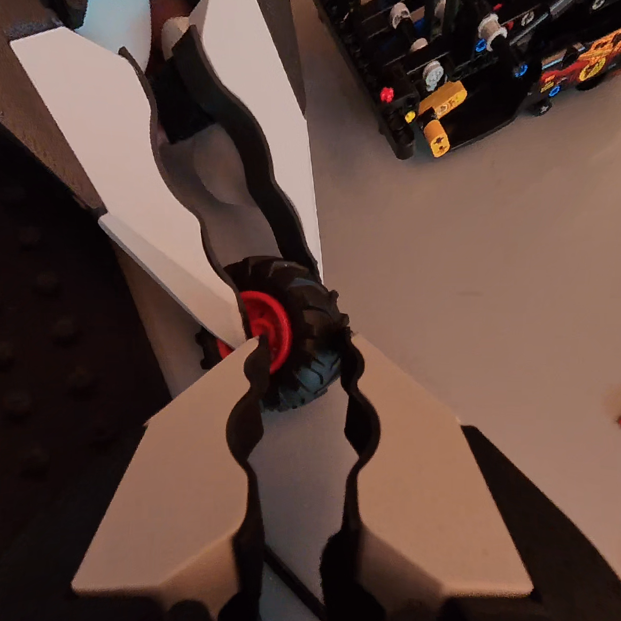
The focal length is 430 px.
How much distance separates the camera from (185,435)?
87mm

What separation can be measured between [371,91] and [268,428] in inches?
5.49

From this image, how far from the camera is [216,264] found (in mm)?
143

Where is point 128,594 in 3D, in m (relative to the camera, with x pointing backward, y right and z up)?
(-0.055, -0.026, -0.041)

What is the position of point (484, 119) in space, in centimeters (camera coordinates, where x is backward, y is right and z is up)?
(-22.0, 8.0, 8.5)

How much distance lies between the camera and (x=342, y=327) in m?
0.15

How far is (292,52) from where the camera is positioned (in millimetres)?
154

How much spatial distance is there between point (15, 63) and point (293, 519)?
0.519ft

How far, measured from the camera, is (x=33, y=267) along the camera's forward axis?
6.77 inches

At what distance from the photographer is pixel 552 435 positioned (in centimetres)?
17.5

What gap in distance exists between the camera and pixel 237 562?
0.211 ft

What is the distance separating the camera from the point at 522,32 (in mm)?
189

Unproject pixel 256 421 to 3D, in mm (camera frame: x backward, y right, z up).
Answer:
(-104, -14, -29)

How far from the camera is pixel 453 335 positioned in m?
0.19
